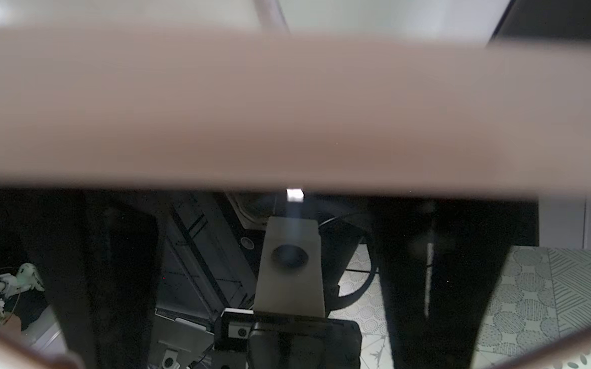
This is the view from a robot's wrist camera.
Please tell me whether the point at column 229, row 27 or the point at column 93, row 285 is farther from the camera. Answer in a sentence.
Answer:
The point at column 229, row 27 is farther.
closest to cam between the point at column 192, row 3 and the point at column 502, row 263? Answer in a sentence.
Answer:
I'd say the point at column 502, row 263.
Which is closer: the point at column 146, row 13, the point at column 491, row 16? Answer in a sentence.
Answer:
The closer one is the point at column 146, row 13.
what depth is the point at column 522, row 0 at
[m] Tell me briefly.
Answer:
Roughly 0.156 meters from the viewpoint.
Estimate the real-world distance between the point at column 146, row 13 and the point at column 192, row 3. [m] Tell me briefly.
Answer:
Close to 0.012 meters.
